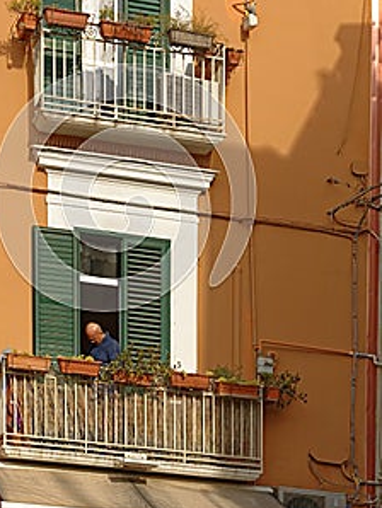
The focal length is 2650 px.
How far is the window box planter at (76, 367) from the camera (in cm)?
2350.0
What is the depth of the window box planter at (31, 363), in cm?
2332.8
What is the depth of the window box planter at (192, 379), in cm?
2398.4
